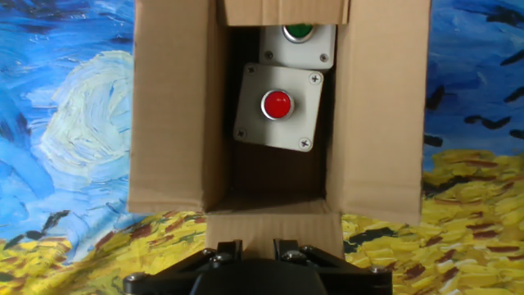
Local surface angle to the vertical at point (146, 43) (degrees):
73°
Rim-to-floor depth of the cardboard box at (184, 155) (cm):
16 cm
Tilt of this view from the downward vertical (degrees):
4°
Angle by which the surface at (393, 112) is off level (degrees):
33°
